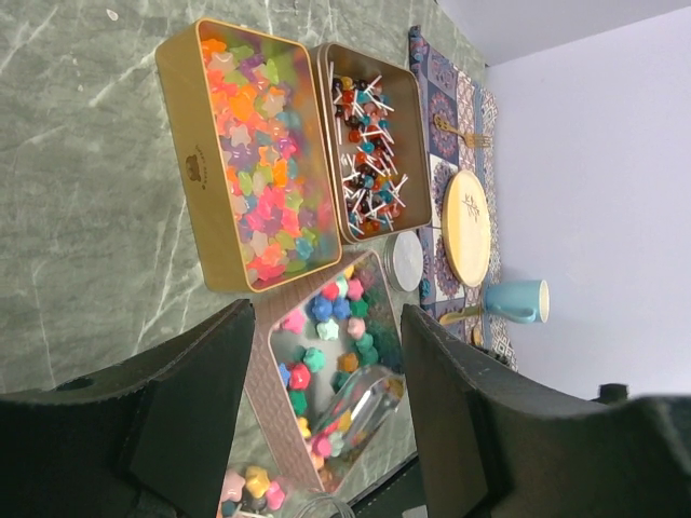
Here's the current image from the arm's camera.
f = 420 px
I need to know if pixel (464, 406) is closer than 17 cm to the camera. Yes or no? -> yes
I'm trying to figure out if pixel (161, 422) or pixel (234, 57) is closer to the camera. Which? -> pixel (161, 422)
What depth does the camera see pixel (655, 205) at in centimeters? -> 76.8
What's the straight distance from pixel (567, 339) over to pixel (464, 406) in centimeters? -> 91.1
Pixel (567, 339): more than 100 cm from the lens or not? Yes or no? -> no
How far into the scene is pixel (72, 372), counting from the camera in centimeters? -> 25.2
